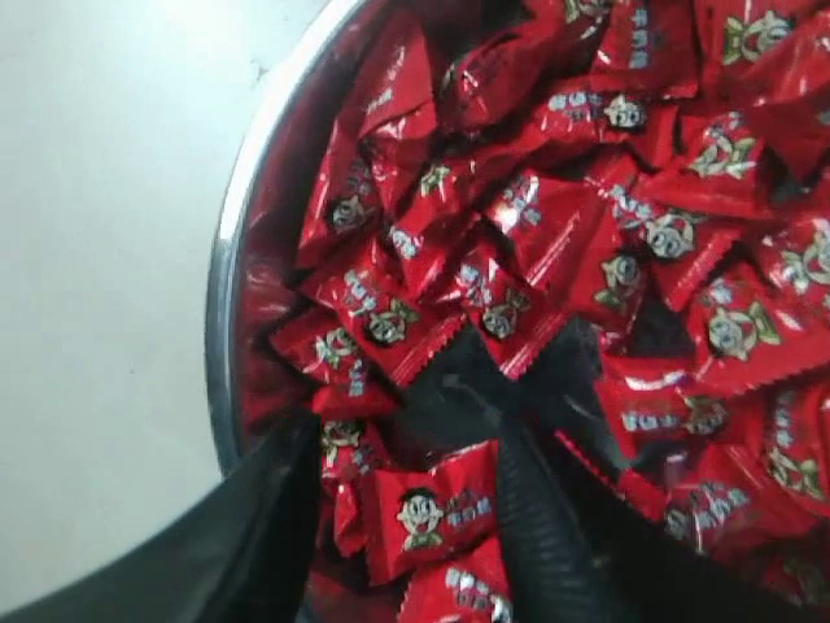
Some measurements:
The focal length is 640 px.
Measured sideways from the fingers, the position of the candy at (428, 515) is 5 mm to the right.
In the pointing direction, the distance still to close between the jaws and the candy at (428, 515) is 39 mm.
To be aimed dead at the candy at (428, 515), I should move in my camera view down.
